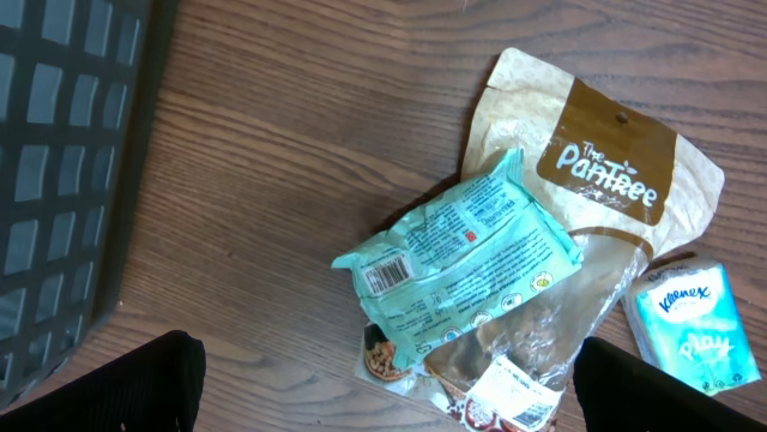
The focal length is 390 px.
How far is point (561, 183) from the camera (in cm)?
21.4
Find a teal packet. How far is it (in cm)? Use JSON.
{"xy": [477, 250], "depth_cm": 21.4}
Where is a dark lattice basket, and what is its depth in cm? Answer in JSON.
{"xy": [84, 47], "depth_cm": 18.3}
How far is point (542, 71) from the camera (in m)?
0.22
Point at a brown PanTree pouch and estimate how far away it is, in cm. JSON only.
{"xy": [627, 184], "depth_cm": 20.5}
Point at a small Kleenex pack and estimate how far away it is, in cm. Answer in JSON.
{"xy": [686, 323], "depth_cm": 22.1}
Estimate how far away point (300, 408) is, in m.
0.29
